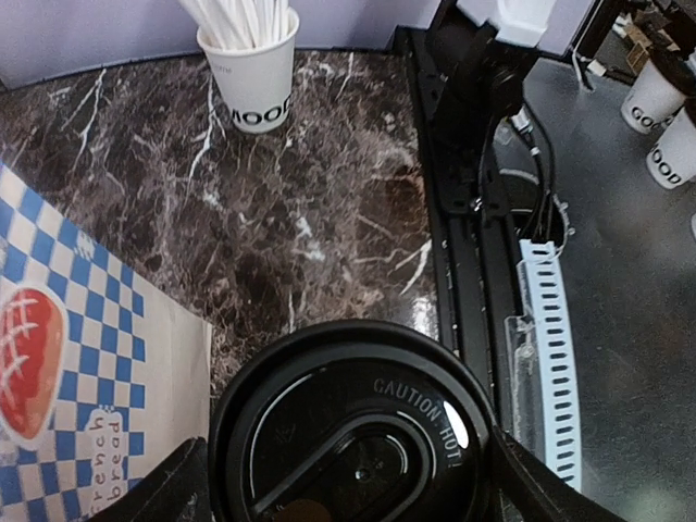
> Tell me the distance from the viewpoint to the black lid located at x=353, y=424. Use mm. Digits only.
92
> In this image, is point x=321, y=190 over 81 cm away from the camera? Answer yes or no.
No
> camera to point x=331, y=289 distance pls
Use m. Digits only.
0.296
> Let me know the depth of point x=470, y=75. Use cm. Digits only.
23.7
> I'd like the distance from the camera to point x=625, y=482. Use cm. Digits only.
23.0
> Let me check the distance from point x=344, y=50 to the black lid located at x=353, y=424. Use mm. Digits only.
457
